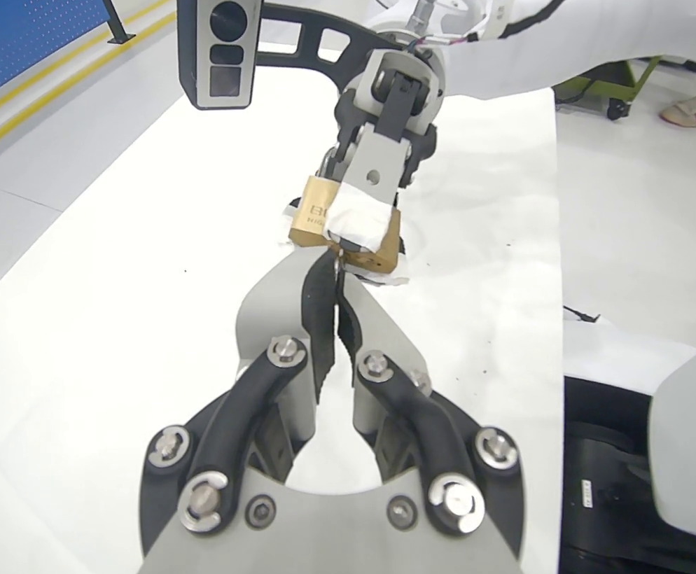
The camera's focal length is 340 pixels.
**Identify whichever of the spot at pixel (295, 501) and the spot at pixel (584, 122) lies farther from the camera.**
The spot at pixel (584, 122).

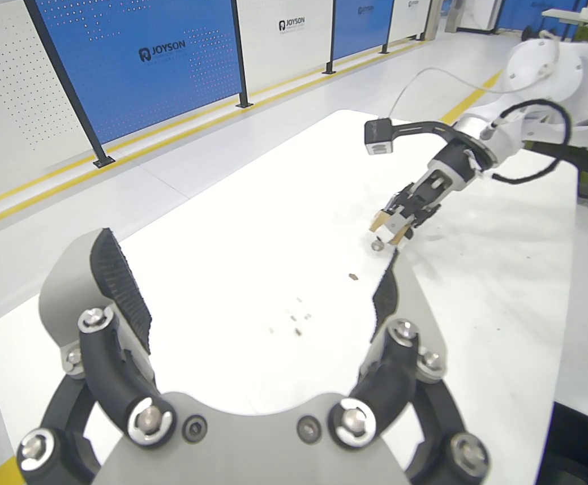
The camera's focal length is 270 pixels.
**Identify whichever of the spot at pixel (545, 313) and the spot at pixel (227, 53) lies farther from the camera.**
The spot at pixel (227, 53).

